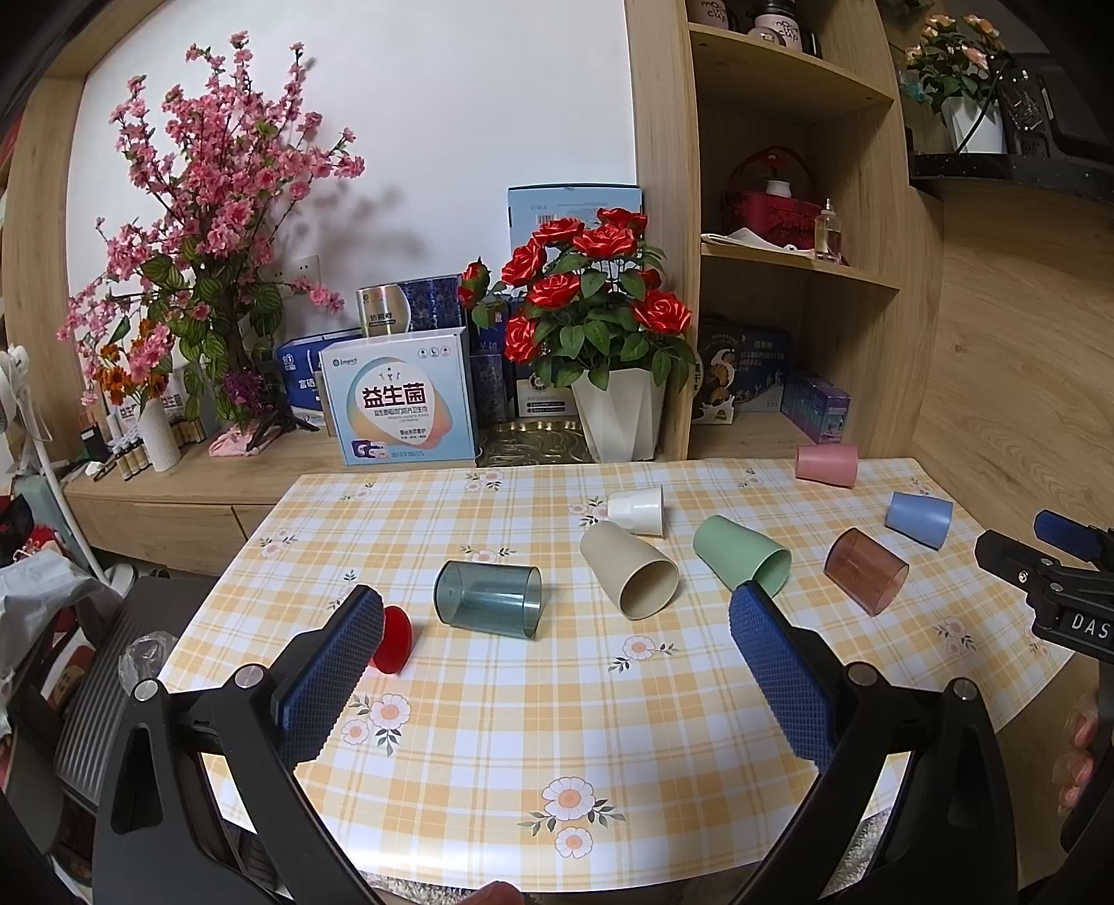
Q: If the beige cup @ 617,554 tows the brown cup @ 868,573 behind it, which way is the pair heading in the image, right or left?
A: left
Q: Between saying the red cup @ 833,463 is on the photo's right and saying it is on the photo's left, which is the mistake, the second or the first?
A: the second
Q: With equal real widths, which would appear narrower in the image: the red cup @ 833,463 or the green cup @ 740,554?
A: the red cup
Q: Does the brown cup @ 868,573 fall short of being as close to the camera as the red cup @ 833,463?
A: no
Q: Cutting a strip off one side of this photo to lose the beige cup @ 617,554 but keep the brown cup @ 868,573, which side should I cut, left or right?
A: left
Q: Hit the red cup @ 833,463 from its right side, as seen in the image: would it move toward the picture's middle?
A: yes
